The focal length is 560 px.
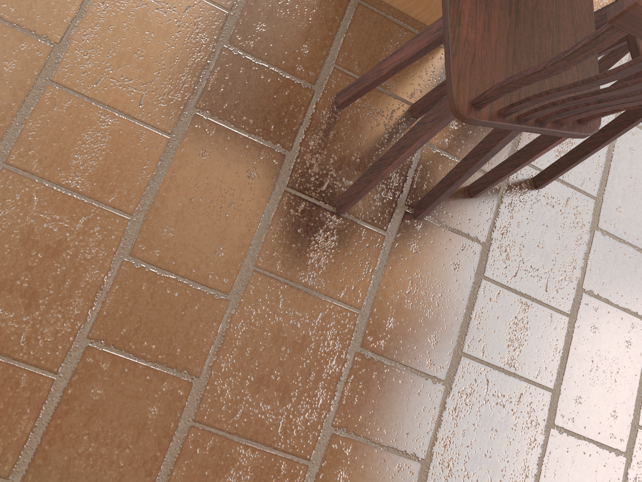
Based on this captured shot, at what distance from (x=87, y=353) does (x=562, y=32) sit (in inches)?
60.5

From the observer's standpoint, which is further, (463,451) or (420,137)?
(463,451)

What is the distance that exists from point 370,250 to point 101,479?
3.64ft

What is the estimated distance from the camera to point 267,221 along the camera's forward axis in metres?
1.89

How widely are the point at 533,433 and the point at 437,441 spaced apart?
394 millimetres

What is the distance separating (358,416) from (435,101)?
1.10 meters

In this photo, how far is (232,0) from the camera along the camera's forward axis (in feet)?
6.53

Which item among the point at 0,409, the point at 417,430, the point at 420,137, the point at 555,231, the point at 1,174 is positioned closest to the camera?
the point at 420,137

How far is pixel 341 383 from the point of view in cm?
186

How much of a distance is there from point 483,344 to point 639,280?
802 millimetres

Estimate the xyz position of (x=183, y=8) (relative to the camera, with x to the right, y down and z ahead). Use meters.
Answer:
(-0.48, -0.81, 1.93)

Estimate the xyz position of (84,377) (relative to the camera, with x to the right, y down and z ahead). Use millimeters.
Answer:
(-697, 403, 1642)

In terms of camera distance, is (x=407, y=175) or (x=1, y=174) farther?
(x=407, y=175)

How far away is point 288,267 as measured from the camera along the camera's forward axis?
188cm

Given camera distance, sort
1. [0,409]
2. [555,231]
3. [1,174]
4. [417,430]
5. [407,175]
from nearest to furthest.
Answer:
[0,409] → [1,174] → [417,430] → [407,175] → [555,231]

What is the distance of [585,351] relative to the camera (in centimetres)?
217

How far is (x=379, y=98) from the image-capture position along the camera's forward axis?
82.6 inches

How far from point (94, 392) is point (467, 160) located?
1.30m

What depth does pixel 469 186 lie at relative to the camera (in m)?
2.14

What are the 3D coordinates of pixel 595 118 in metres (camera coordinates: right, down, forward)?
(0.60, -0.27, 1.21)

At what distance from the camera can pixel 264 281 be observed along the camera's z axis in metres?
1.85

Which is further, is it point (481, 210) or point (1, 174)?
point (481, 210)

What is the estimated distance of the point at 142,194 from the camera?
1.78 metres
